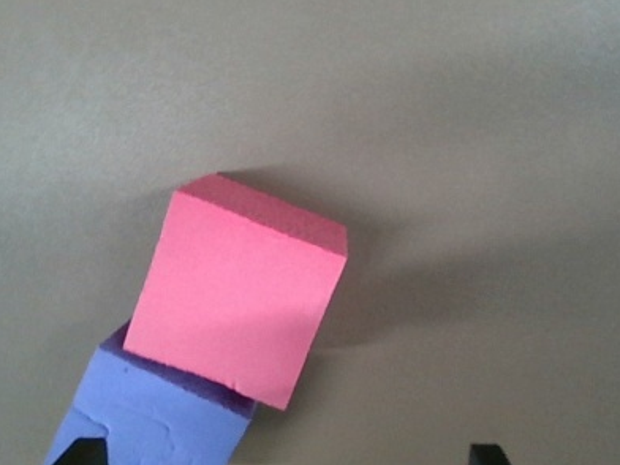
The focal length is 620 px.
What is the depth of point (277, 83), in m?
0.247
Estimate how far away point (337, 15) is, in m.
0.241
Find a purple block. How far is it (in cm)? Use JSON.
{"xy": [173, 426], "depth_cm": 21.6}
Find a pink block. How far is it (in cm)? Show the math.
Pixel: (247, 268)
Endpoints: (153, 255), (320, 319)
Size in the image = √((320 - 153)² + (319 - 255)²) = 179 px
Actual size ≈ 5.9 cm
Depth = focal length × actual size / size in the image = 620 × 5.9 / 179 = 20.4 cm
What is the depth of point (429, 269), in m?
0.261
